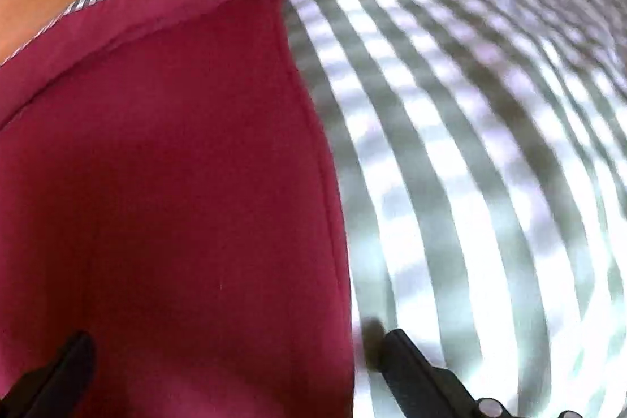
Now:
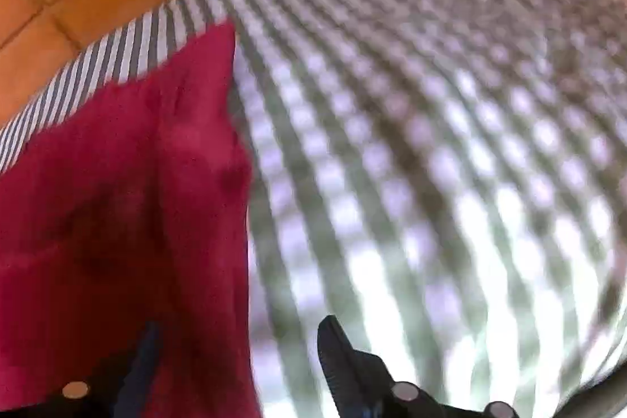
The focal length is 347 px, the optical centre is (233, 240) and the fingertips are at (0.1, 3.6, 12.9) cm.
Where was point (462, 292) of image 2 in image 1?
[572, 265]
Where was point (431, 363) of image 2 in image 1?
[539, 343]
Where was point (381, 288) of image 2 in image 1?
[489, 248]
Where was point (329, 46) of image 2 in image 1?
out of view
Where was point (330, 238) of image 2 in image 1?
[429, 183]
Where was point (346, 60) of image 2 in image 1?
[421, 4]
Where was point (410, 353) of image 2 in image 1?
[517, 332]
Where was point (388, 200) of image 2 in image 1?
[492, 149]
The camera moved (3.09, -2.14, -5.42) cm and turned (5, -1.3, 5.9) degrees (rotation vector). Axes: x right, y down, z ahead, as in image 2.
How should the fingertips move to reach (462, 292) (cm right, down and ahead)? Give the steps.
Same point in image 1: (572, 265)
Lens distortion: too large to triangulate
Estimated depth ≈ 14.2 cm
Right of the camera ≈ 11.2 cm
Down from the camera ≈ 2.5 cm
From the fingertips = (right, down, depth) - fingertips = (11.2, 2.5, 14.2) - (0.1, 3.6, 12.9) = (11.1, -1.1, 1.3) cm
If I closed now, would that point be between the fingertips? no
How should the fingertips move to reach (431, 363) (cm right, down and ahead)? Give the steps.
Same point in image 1: (539, 343)
Lens distortion: too large to triangulate
Estimated depth ≈ 13.9 cm
Right of the camera ≈ 9.5 cm
Down from the camera ≈ 5.9 cm
From the fingertips = (right, down, depth) - fingertips = (9.5, 5.9, 13.9) - (0.1, 3.6, 12.9) = (9.4, 2.3, 1.0) cm
If I closed now, would that point be between the fingertips? no
